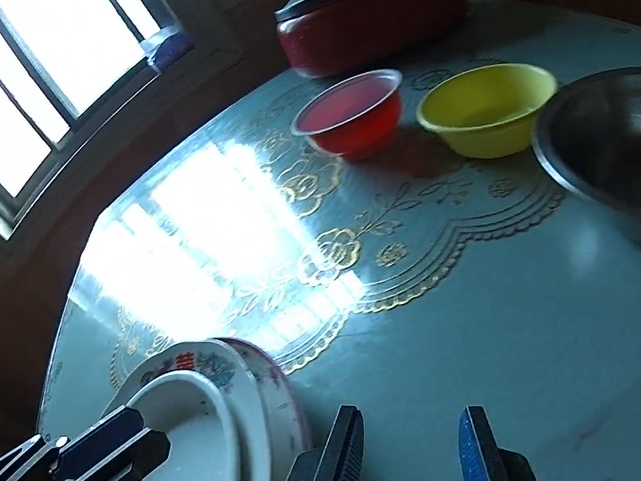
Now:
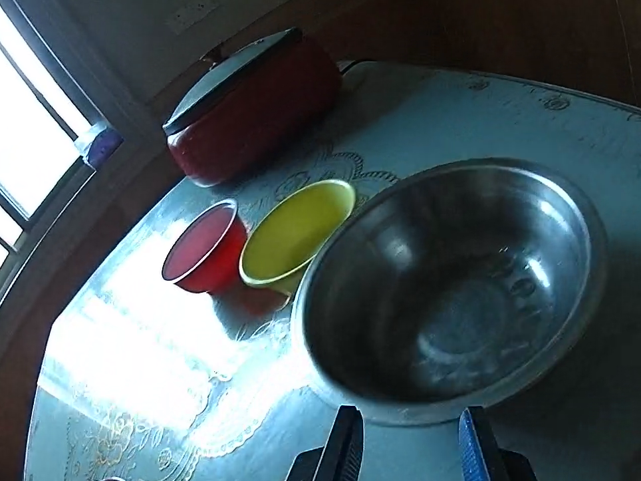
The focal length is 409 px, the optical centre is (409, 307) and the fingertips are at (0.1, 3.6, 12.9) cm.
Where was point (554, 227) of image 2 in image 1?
out of view
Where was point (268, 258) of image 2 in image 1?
[448, 117]
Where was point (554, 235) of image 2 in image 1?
out of view
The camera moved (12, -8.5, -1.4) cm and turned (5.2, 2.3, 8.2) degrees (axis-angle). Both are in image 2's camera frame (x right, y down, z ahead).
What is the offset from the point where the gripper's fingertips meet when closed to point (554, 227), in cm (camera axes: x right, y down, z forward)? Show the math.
In image 1: out of view, so can't triangulate
Depth by eye ≈ 22.1 cm
Right of the camera ≈ 8.3 cm
Down from the camera ≈ -4.6 cm
From the fingertips = (right, down, depth) - fingertips = (8.3, -4.6, 22.1) - (0.1, 3.6, 12.9) = (8.2, -8.2, 9.2) cm
Would closing now pinch that exact spot? no
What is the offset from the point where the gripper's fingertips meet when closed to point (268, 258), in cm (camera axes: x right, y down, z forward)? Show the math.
In image 1: (448, 117)
Lens distortion: large, but it has little effect on this depth
With the camera's turn undone = (448, 117) rotated by (-5.2, -2.3, -8.2) degrees = (407, 158)
Parallax in x = 407 - 268 = 139 px
Pixels from centre = 407 - 409 = -2 px
Depth = (focal length * move right - pixels from centre * move ahead) / parallax = (409 * 12 - (-2) * (-1.4)) / 139 = (4908 - 2.8) / 139 = 4905.2 / 139 = 35.3 cm
Right of the camera ≈ -12.8 cm
Down from the camera ≈ -4.5 cm
From the fingertips = (right, down, depth) - fingertips = (-12.8, -4.5, 35.3) - (0.1, 3.6, 12.9) = (-12.9, -8.1, 22.4) cm
Would closing now pinch that exact spot? no
